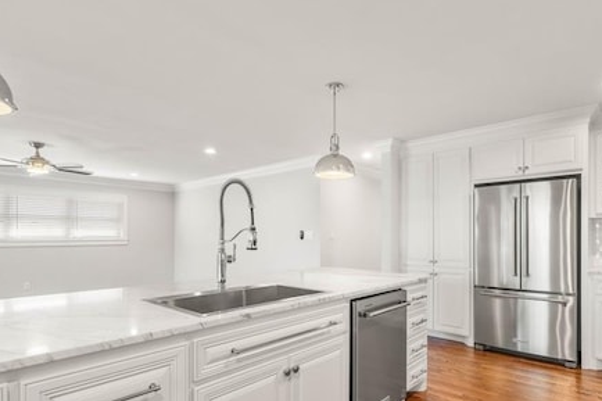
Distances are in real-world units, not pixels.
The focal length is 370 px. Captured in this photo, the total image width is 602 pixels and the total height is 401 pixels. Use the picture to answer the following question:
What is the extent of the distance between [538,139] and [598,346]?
196 cm

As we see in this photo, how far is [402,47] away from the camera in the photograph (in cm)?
231

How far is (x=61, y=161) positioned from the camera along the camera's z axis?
5.97m

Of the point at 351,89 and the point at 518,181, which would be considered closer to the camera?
the point at 351,89

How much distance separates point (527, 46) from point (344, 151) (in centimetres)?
286

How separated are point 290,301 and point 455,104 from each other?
2467 mm

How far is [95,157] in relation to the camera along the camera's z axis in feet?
18.3

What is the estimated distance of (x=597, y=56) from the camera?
234 cm

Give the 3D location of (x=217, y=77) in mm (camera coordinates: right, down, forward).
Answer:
(-598, -876, 2806)

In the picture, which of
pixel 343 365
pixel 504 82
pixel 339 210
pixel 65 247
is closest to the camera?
pixel 343 365

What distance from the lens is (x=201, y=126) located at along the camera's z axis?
4.05 metres

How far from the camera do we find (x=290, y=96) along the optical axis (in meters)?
3.13

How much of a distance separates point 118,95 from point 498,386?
3848mm

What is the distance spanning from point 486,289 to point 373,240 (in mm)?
2865

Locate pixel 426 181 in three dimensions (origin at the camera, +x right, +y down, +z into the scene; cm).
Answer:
(148, -21, 427)

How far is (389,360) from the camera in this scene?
2234 millimetres

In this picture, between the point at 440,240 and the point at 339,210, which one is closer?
the point at 440,240

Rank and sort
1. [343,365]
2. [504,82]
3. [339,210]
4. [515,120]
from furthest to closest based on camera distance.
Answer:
[339,210] → [515,120] → [504,82] → [343,365]

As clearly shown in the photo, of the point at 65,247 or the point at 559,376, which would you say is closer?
the point at 559,376

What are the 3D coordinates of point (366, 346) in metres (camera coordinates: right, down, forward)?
(0.39, 0.87, 2.08)

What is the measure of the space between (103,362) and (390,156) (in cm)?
382

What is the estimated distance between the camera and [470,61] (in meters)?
2.47

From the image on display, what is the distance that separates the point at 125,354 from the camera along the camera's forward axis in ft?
3.85
